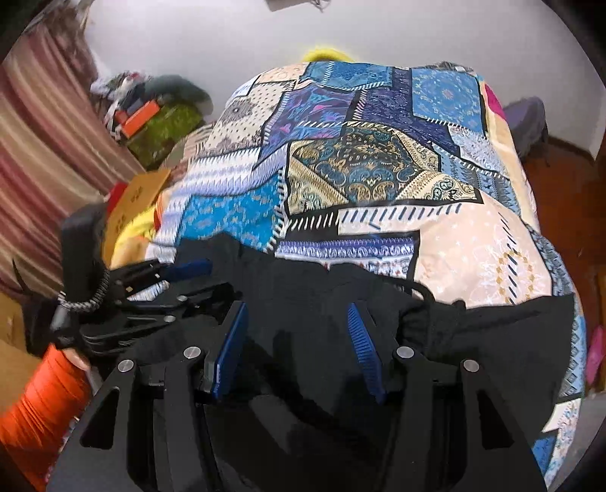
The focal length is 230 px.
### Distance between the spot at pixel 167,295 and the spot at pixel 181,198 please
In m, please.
0.351 meters

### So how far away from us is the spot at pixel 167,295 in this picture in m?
0.171 meters

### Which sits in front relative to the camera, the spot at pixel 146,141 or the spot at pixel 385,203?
the spot at pixel 385,203

